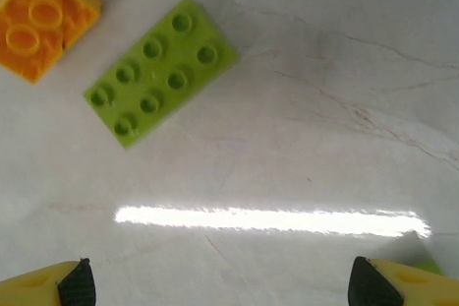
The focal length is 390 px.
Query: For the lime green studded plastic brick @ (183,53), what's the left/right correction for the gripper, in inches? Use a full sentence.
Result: The TCP must translate sideways to align with the lime green studded plastic brick @ (183,53), by 0.6 in left.
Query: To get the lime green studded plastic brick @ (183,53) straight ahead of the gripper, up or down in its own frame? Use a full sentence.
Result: In the end effector's frame, pointing straight at the lime green studded plastic brick @ (183,53) requires the gripper to move up.
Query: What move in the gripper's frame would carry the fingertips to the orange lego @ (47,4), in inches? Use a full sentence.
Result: The hand-frame displacement from the fingertips to the orange lego @ (47,4) is 2.8 in left, 2.0 in up and 3.8 in forward.
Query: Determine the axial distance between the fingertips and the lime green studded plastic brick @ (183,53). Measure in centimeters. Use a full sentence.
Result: Projected onto the approach axis, the distance from the fingertips to the lime green studded plastic brick @ (183,53) comes to 8.7 cm.
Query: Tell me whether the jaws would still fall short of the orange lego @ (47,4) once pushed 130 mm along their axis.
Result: no
